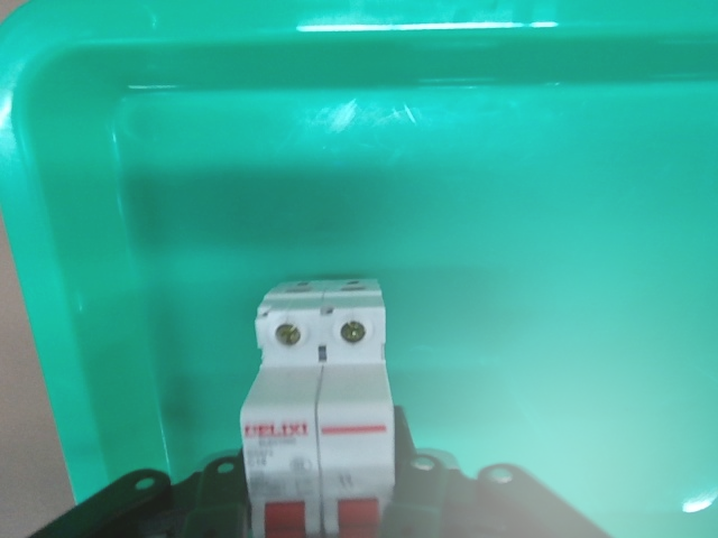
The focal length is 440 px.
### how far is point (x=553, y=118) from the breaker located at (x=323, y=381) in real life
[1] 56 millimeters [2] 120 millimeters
[2] 120 millimeters

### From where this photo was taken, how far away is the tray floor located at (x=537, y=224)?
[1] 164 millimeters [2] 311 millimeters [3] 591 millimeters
[1] 164 millimeters

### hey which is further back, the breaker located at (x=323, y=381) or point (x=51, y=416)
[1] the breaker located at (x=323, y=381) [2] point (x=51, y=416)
[2] point (x=51, y=416)

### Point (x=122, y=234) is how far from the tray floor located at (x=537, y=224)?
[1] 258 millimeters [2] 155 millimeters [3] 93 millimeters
[2] 155 millimeters

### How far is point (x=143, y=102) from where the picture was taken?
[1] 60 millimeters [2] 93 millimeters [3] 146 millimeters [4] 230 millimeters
[3] 146 millimeters

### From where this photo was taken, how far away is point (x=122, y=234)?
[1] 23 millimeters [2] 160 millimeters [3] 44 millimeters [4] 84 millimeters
[2] 160 millimeters

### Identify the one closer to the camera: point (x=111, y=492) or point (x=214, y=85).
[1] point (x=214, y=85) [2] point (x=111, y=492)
[2] point (x=111, y=492)

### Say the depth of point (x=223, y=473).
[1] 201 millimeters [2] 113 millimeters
[2] 113 millimeters

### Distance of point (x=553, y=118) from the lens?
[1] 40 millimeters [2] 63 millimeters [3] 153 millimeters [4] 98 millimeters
[3] 153 millimeters

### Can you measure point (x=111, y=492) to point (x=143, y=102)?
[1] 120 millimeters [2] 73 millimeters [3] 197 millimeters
[1] 120 millimeters

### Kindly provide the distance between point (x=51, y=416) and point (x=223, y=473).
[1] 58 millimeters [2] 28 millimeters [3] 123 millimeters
[3] 123 millimeters

